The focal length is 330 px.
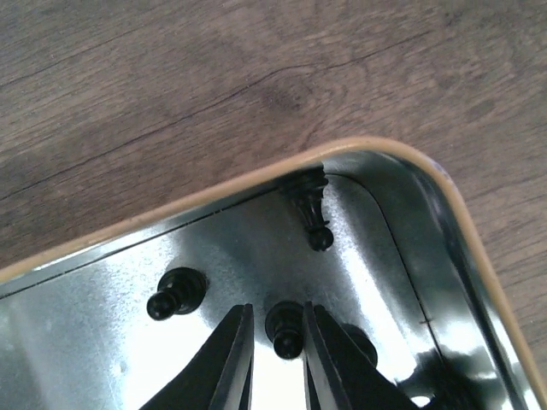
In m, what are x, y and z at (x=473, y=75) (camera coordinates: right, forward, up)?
(0.072, 0.119, 0.047)

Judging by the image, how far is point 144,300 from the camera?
4.68 inches

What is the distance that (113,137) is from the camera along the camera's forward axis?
12.2 centimetres

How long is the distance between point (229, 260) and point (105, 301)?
48 mm

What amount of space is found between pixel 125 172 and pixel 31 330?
0.221 ft

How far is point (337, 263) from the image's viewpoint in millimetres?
115

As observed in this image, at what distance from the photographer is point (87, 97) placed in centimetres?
12.3

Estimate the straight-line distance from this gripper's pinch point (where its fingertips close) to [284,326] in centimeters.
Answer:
0.8

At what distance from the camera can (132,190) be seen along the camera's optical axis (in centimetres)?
12.1

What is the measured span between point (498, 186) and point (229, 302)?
0.340 feet

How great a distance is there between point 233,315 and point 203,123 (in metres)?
0.070

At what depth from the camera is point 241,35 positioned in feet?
0.402

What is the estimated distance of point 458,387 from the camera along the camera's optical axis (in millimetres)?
100

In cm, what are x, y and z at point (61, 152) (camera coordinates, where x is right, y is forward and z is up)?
(-7.8, 12.3, 2.0)

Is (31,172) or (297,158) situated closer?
(297,158)

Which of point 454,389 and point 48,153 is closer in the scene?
point 454,389

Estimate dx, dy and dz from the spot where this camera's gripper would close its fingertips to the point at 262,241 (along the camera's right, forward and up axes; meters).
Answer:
(-0.005, 0.022, 0.022)

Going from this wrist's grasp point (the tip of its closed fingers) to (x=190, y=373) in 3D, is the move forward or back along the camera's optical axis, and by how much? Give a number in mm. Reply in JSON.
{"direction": "back", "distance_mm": 37}

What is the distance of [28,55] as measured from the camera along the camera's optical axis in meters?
0.125

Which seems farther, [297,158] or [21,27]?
[21,27]

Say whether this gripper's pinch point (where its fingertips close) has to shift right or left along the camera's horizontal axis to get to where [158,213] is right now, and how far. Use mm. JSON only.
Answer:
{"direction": "left", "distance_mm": 24}

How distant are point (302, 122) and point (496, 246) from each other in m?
0.081

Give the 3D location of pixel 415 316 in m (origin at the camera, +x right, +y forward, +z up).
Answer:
(0.049, 0.113, -0.038)

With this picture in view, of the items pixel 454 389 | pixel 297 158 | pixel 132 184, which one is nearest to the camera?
pixel 297 158

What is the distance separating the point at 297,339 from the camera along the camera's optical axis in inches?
3.81

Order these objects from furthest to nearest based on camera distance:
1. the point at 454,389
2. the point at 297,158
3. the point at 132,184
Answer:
1. the point at 132,184
2. the point at 454,389
3. the point at 297,158

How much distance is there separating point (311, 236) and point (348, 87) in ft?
0.186
